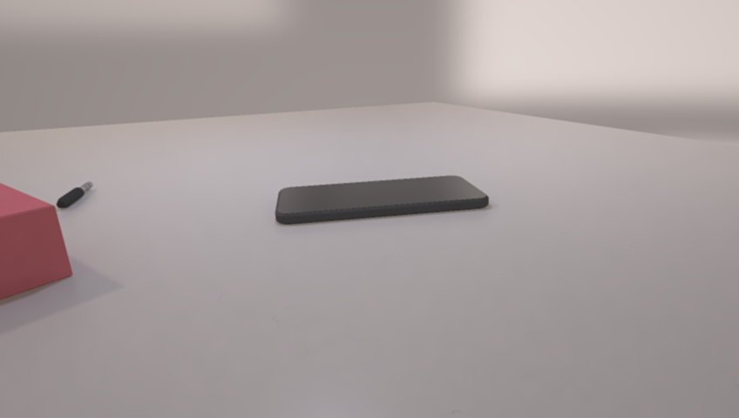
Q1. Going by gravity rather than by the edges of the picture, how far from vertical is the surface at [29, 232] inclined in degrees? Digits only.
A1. 0

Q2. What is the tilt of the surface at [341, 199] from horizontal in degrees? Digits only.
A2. 0

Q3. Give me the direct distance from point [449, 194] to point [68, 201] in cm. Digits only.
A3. 31.2

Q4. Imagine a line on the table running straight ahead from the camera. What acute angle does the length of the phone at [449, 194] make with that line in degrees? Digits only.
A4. 83

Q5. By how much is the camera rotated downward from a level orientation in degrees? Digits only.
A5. 18

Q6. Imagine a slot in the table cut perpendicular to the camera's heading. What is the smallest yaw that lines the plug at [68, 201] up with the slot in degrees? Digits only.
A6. 77

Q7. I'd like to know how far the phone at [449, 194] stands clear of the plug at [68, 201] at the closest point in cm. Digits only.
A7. 17.4

